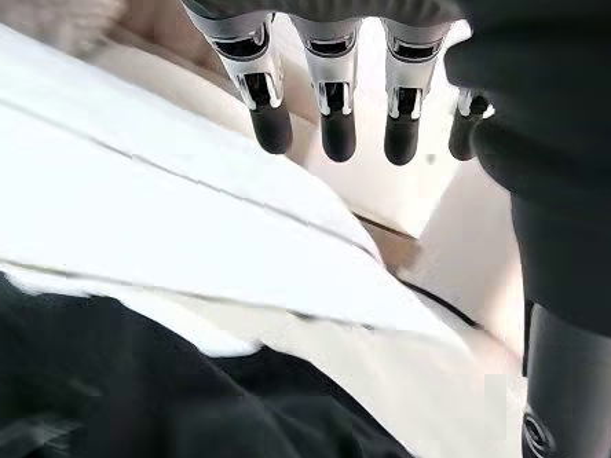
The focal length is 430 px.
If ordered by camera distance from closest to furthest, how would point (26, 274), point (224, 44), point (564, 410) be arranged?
point (564, 410), point (224, 44), point (26, 274)

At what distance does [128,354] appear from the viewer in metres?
0.193

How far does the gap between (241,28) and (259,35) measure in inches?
0.66

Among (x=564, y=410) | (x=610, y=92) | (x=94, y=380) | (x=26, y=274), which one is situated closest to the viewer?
(x=610, y=92)

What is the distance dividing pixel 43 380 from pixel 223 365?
94 mm

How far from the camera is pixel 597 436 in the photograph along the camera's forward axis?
6.8 cm

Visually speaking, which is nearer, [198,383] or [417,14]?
[417,14]

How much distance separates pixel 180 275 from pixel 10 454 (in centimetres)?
28.0

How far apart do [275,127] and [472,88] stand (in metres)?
0.121

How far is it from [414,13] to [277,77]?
0.089 meters

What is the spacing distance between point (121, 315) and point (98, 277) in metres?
0.166

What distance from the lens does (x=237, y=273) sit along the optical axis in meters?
0.480

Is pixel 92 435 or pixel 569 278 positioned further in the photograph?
pixel 92 435

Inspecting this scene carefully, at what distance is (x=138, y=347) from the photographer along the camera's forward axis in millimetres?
198

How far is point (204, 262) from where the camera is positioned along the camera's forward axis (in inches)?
18.58

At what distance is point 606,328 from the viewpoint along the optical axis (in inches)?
2.28

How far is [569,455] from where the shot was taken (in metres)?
0.072

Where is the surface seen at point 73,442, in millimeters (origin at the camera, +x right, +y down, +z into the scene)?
(-76, 71, 153)

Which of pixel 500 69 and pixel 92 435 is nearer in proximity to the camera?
pixel 500 69

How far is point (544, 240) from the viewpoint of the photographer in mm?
59

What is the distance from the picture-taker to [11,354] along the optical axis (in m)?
0.170

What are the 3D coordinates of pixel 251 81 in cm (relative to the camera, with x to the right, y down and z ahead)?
(-1.8, -5.0, 15.4)

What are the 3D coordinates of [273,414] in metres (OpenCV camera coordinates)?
(-0.015, 0.087, 0.204)
